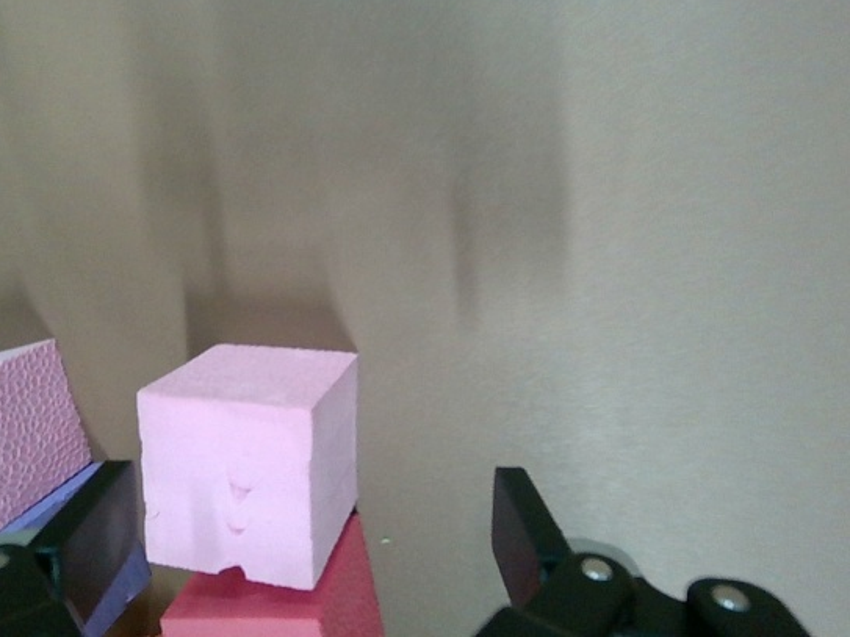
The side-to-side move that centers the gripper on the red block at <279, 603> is 0.5 in to the left.
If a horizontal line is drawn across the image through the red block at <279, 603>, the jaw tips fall above it.
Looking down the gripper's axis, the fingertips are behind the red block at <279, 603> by 0.9 in.
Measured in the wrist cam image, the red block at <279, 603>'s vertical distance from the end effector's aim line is 1.8 in down.
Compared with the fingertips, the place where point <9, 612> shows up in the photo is lower.
